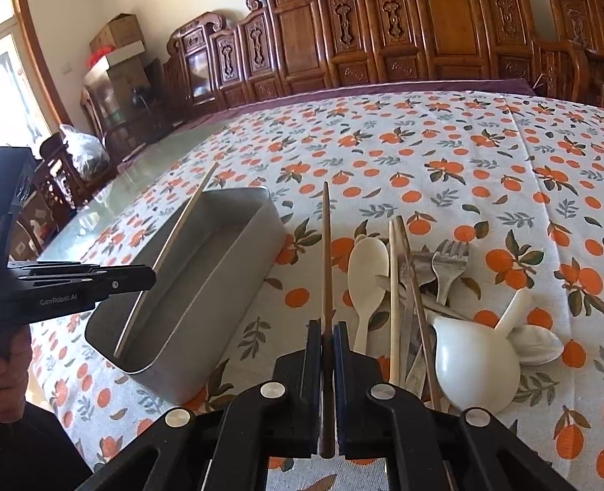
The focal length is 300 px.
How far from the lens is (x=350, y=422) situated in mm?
63

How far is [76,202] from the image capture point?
1.282 metres

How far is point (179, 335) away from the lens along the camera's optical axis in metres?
0.186

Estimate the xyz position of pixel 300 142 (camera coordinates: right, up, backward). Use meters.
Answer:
(-0.005, 0.179, -0.510)

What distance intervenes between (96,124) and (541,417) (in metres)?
2.341

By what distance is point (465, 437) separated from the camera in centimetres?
5.1

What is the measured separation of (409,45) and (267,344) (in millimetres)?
1287

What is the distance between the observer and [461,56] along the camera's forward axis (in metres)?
0.924

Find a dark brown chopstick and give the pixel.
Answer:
[326, 249]

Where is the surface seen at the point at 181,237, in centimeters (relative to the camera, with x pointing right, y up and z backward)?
(-13.8, 1.0, -32.8)

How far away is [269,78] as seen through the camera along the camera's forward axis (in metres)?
1.403

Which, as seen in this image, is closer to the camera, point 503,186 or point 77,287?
point 77,287

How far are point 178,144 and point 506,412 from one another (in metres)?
0.952

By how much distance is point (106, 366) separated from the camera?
0.824ft

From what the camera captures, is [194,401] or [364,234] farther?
[364,234]

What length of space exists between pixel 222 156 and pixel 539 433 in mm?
628

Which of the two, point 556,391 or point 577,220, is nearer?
point 556,391

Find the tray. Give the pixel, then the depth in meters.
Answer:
[210, 313], 0.213 meters

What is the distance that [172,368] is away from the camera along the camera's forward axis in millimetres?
180

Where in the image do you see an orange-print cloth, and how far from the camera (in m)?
(551, 180), 0.255 m
